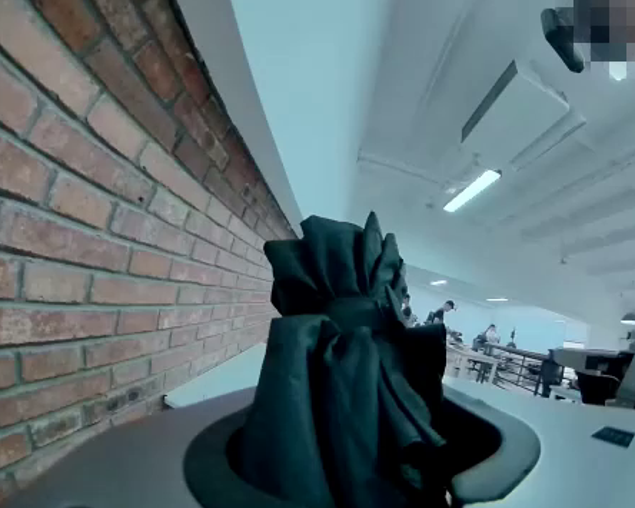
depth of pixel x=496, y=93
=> ~40.3 in.
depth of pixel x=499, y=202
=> ~102.3 in.
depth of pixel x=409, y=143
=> ~90.7 in.
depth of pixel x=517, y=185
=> ~83.7 in.
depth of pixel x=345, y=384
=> ~2.6 in.
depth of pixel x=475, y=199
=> ~110.3 in.
